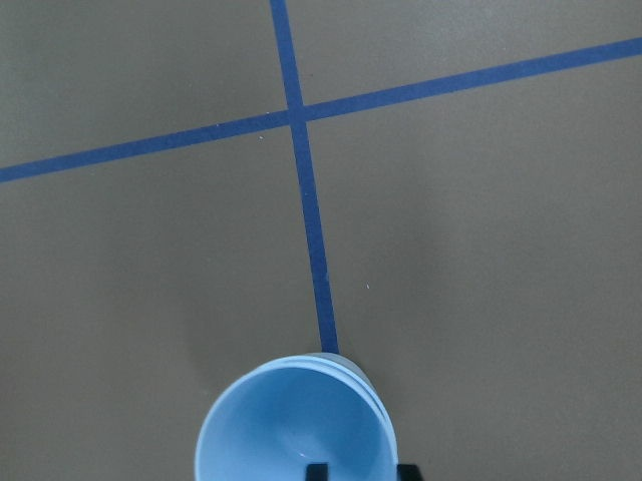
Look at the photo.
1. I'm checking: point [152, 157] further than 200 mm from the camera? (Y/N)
Y
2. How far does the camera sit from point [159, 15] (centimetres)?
Its depth is about 31.1 cm.
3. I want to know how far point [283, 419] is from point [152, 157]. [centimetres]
It comes to 18.5 cm.
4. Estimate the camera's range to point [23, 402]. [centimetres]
That's 30.3 cm.
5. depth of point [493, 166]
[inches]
The depth is 10.7 in.
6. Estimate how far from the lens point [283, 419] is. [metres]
Depth: 0.271 m.
